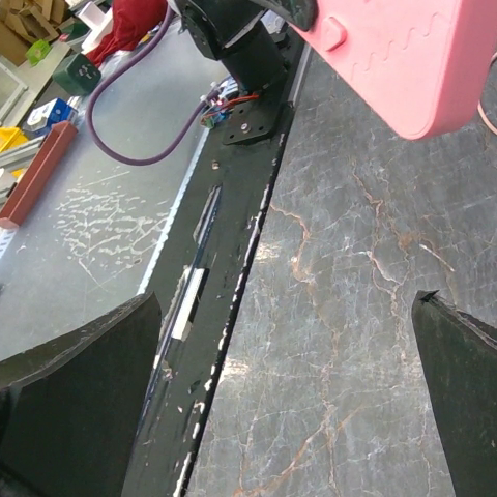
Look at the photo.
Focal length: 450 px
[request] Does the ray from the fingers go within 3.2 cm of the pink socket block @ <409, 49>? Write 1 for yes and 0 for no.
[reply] 0
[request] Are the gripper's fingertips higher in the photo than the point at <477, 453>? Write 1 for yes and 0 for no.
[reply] 1
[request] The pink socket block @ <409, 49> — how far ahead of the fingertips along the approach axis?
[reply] 96 mm
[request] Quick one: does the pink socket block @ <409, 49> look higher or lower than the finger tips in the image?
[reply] higher
